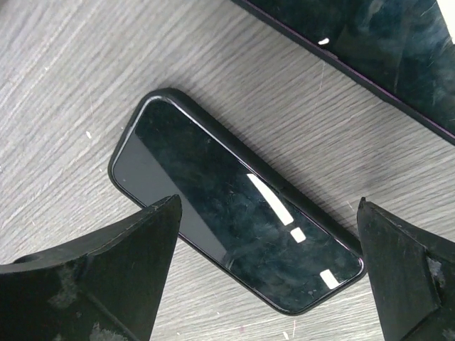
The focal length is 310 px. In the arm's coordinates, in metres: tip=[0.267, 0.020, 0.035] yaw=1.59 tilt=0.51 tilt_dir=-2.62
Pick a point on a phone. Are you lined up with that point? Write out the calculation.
Phone: pixel (253, 225)
Spot straight below the gripper: (274, 192)
Gap right in the picture ≈ -0.012 m
Gap up in the picture ≈ -0.024 m
Picture right, in the arm's axes = (cos(yaw), sin(yaw)) = (cos(1.59), sin(1.59)) = (-0.019, 1.000)
Picture up, in the arm's axes = (-sin(yaw), cos(yaw)) = (-1.000, -0.019)
Move = gap right × picture right + gap up × picture up = -0.012 × (-0.019, 1.000) + (-0.024) × (-1.000, -0.019) = (0.024, -0.012) m
New position = tip + move = (0.267, 0.020) + (0.024, -0.012) = (0.291, 0.008) m
Distance to move = √(0.024² + (-0.012)²) = 0.027 m
Lined up (within 0.02 m)? 0.027 ≥ 0.02, so no
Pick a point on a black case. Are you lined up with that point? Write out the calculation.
Black case: pixel (172, 95)
Spot straight below the gripper: (274, 192)
Gap right in the picture ≈ -0.053 m
Gap up in the picture ≈ 0.048 m
Picture right, in the arm's axes = (cos(yaw), sin(yaw)) = (cos(1.59), sin(1.59)) = (-0.019, 1.000)
Picture up, in the arm's axes = (-sin(yaw), cos(yaw)) = (-1.000, -0.019)
Move = gap right × picture right + gap up × picture up = -0.053 × (-0.019, 1.000) + 0.048 × (-1.000, -0.019) = (-0.047, -0.054) m
New position = tip + move = (0.267, 0.020) + (-0.047, -0.054) = (0.220, -0.034) m
Distance to move = √((-0.047)² + (-0.054)²) = 0.072 m
Lined up (within 0.02 m)? 0.072 ≥ 0.02, so no
